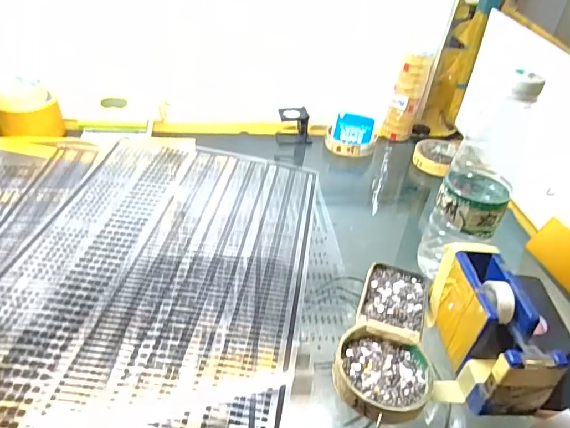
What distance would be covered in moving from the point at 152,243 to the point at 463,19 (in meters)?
0.620

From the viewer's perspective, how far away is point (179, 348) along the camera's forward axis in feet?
1.241

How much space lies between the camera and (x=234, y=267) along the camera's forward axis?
46.4 cm

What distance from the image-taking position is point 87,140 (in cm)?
65.5

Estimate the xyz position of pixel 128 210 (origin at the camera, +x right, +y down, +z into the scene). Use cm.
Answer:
(-18.7, -0.4, 52.7)

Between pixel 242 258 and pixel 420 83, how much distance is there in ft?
1.447

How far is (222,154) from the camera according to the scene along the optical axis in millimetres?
654

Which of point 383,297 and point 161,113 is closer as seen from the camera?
point 383,297

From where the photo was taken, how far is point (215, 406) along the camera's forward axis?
339mm

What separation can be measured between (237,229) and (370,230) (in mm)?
397

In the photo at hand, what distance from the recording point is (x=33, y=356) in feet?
1.185

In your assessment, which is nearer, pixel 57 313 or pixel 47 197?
pixel 57 313

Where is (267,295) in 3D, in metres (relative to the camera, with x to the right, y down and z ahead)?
(-0.017, 0.081, 0.439)

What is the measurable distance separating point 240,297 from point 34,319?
0.603 feet

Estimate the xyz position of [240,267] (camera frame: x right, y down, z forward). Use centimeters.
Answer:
(-4.7, 5.6, 46.5)

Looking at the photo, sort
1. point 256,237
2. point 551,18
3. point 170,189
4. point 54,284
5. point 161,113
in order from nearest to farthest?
point 54,284, point 256,237, point 170,189, point 161,113, point 551,18

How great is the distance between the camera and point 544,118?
581mm

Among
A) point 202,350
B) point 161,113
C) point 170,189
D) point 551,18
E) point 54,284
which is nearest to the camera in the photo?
point 202,350

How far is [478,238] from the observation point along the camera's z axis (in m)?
0.454

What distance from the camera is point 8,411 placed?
0.324 meters

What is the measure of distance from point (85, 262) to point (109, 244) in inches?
1.32

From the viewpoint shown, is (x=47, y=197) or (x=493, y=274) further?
(x=47, y=197)

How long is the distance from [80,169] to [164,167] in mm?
109
